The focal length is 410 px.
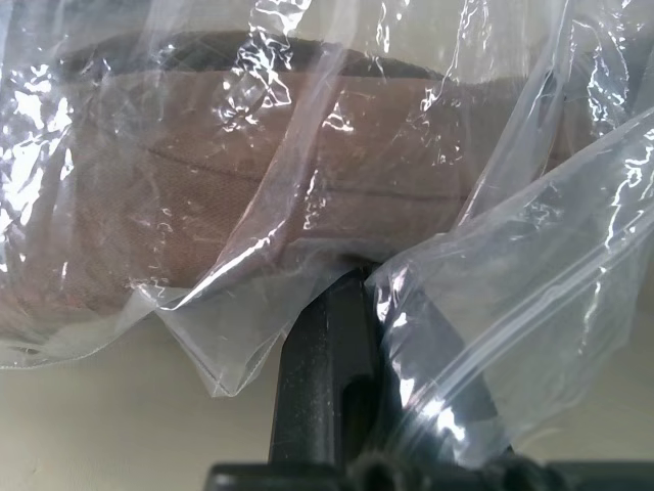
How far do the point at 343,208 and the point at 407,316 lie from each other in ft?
0.08

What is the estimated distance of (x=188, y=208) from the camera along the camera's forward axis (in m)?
0.08

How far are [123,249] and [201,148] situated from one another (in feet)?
0.09

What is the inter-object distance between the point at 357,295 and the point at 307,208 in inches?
0.82

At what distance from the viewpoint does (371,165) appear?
83mm

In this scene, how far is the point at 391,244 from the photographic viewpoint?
84mm

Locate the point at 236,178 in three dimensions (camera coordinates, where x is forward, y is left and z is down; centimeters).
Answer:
(8.3, 1.9, -1.4)

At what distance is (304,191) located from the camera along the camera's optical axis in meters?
0.08

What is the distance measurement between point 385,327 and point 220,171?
0.150 ft

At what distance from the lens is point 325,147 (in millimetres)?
82

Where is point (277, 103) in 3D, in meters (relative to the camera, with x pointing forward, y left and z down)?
(0.085, 0.011, -0.030)

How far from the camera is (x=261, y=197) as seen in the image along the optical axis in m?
0.08

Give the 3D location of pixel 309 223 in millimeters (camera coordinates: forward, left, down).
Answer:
(81, 4, -5)

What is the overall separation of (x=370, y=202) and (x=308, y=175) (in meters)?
0.01

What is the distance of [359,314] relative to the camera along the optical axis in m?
0.07

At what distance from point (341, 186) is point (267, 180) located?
0.01 meters

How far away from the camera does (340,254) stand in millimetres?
82

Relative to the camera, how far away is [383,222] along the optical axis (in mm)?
84
